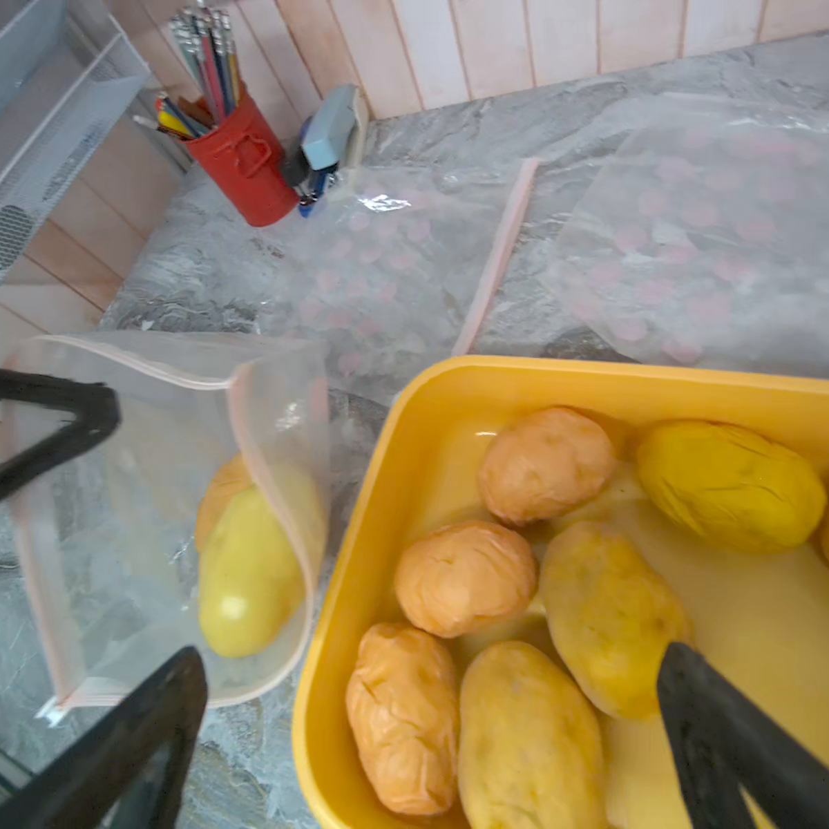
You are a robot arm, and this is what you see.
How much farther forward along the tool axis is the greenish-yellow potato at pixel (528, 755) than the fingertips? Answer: Around 0.058 meters to go.
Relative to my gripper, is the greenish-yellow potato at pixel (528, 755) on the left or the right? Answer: It's right for the greenish-yellow potato at pixel (528, 755).
